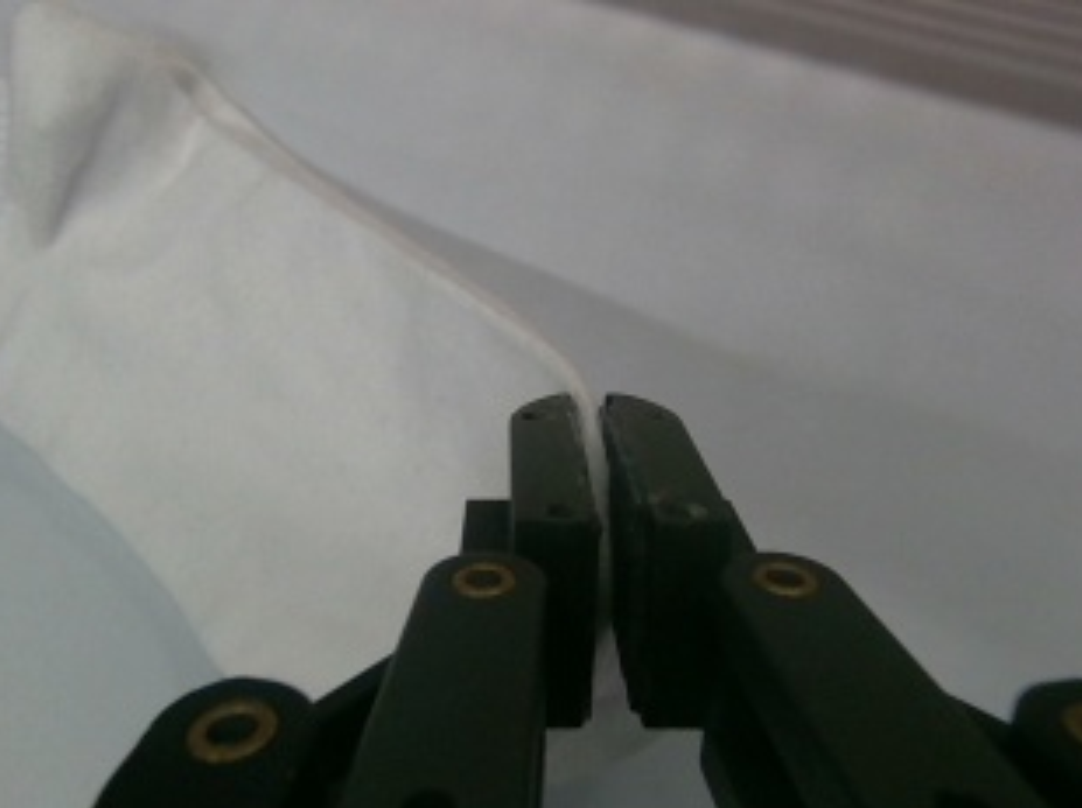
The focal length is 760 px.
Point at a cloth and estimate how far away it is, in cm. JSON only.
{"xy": [257, 376], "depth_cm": 15.2}
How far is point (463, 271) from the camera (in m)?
0.155
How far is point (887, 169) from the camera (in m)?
0.139
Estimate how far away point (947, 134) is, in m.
0.138
